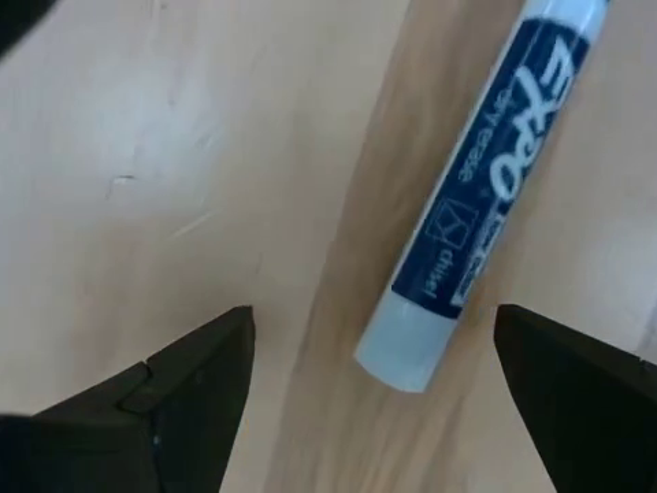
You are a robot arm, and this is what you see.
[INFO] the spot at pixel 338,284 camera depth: 11.8 cm.
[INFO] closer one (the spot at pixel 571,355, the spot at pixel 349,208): The spot at pixel 571,355.
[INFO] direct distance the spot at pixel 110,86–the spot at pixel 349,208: 6.4 cm.
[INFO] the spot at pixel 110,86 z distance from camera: 10.5 cm.
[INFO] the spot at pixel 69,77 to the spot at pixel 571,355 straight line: 12.1 cm.
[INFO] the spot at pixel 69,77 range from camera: 10.4 cm.
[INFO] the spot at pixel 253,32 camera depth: 10.5 cm.
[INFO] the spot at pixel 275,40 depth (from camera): 10.6 cm.
